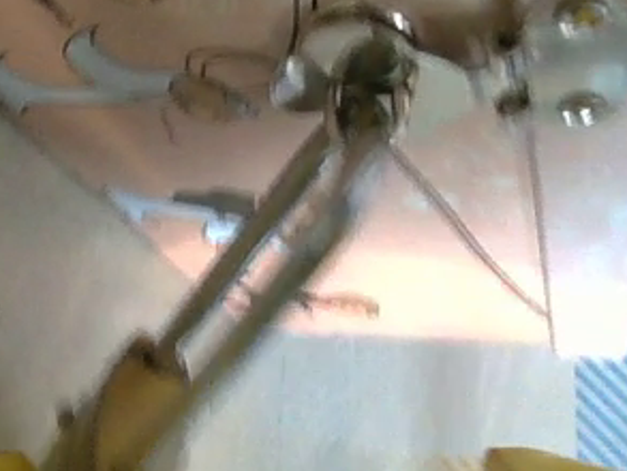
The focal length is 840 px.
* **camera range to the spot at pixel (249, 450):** 21.1 cm
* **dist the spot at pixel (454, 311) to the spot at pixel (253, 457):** 7.4 cm
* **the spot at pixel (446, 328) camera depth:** 17.8 cm
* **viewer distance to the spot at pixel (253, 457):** 21.3 cm
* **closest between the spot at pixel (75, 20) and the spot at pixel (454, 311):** The spot at pixel (75, 20)
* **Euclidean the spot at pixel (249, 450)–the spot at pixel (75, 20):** 14.3 cm
